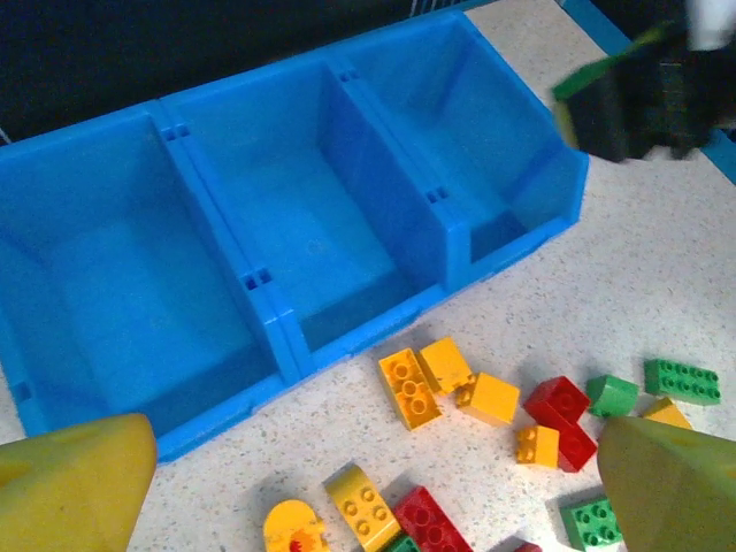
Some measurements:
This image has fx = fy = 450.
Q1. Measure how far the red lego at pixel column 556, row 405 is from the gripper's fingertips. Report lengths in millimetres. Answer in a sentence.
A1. The separation between the fingertips and the red lego at pixel column 556, row 405 measures 336 millimeters.

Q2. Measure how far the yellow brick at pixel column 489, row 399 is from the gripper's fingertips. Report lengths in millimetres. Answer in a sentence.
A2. The separation between the fingertips and the yellow brick at pixel column 489, row 399 measures 310 millimeters.

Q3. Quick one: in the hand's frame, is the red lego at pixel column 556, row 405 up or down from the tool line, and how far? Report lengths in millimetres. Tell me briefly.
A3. Move the gripper 198 millimeters down.

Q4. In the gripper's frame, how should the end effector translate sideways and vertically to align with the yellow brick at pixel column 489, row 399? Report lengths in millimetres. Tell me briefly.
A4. Go 97 millimeters to the right and 192 millimeters down.

